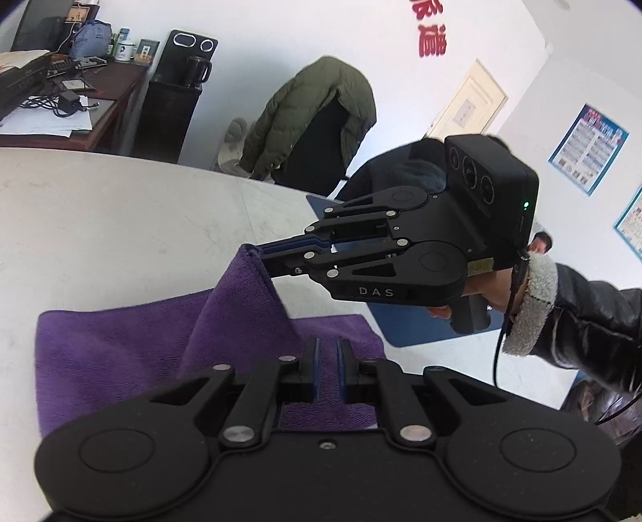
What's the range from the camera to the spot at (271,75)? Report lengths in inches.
60.6 inches

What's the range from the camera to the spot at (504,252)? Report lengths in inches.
6.2 inches

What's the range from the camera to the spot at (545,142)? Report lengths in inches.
84.5 inches

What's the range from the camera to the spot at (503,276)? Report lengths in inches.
7.5 inches

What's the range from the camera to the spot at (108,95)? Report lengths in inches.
23.9 inches

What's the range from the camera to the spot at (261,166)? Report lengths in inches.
46.2 inches

